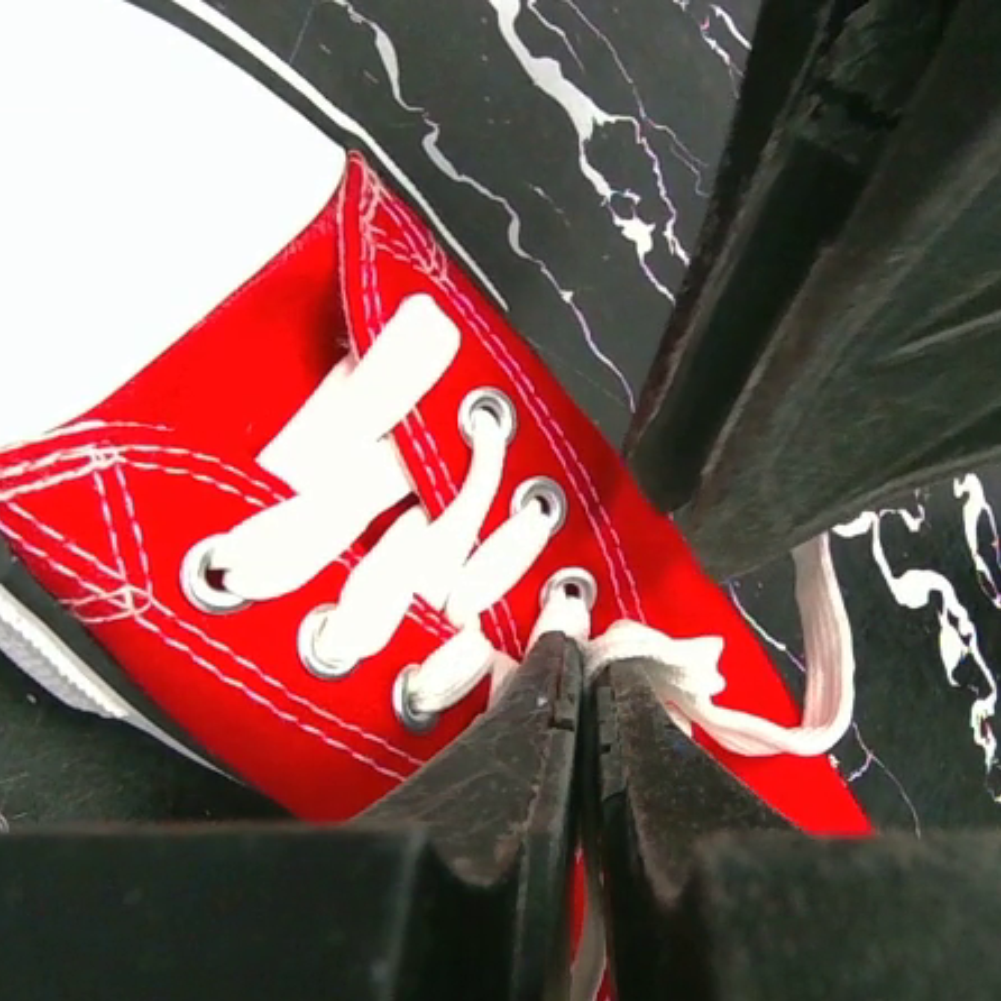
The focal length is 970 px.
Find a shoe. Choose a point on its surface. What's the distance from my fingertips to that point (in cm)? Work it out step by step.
Where the fingertips would meet: pixel (586, 664), depth: about 14.9 cm
Shoe: pixel (194, 420), depth: about 11.7 cm
Forward = object depth - fingertip depth = 11.7 - 14.9 = -3.2 cm
Right of the fingertips: about -4.7 cm
Down from the fingertips: about -3.3 cm
Straight-line distance = sqrt(forward^2 + right^2 + down^2) = sqrt((-3.2)^2 + (-4.7)^2 + (-3.3)^2) = 6.6 cm
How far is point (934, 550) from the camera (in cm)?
30.4
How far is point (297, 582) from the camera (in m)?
0.120
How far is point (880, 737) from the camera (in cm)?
27.8
